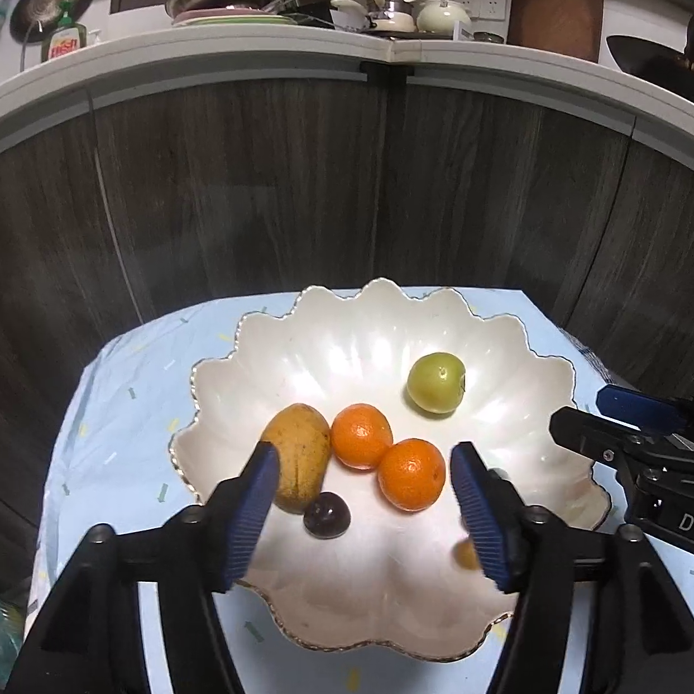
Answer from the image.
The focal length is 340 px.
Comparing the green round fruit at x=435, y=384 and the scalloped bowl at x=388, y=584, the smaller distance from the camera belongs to the scalloped bowl.
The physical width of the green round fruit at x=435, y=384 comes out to 1.8 inches.
